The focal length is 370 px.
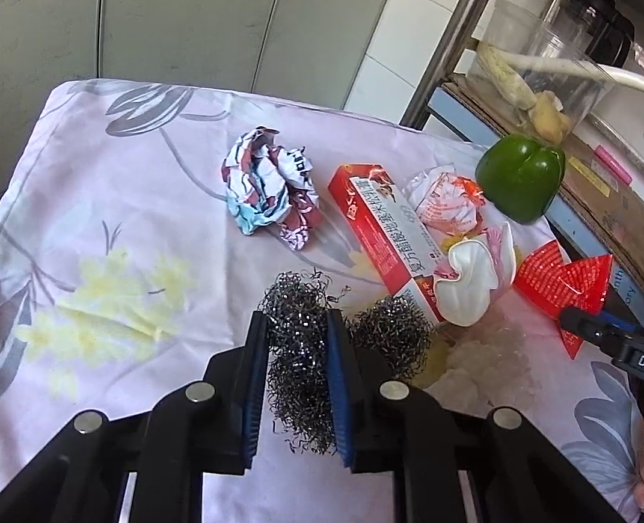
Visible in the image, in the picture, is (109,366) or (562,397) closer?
(109,366)

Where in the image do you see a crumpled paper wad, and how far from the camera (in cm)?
[271, 188], 20.5 cm

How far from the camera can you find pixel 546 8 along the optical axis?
0.53 meters

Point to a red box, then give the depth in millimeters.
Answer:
(388, 242), 238 millimeters

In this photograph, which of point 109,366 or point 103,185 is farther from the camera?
point 103,185

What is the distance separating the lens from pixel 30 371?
13.1cm

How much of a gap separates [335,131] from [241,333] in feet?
0.70

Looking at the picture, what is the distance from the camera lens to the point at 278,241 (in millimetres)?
236

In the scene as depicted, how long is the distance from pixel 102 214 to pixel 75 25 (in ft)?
1.83

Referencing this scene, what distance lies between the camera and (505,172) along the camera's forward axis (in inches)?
13.04

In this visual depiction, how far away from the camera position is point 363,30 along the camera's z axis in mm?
916

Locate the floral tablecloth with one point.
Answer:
(90, 213)

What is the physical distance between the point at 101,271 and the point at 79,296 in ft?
0.07

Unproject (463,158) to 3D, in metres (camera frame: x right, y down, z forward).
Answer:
(0.155, -0.109, 0.373)

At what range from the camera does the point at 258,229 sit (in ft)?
0.77

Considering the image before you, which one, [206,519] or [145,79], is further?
[145,79]

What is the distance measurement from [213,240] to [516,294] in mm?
244

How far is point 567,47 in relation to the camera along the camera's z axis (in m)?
0.41

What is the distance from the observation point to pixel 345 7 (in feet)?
2.66

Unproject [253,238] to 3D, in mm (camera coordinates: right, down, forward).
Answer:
(-43, -14, 230)
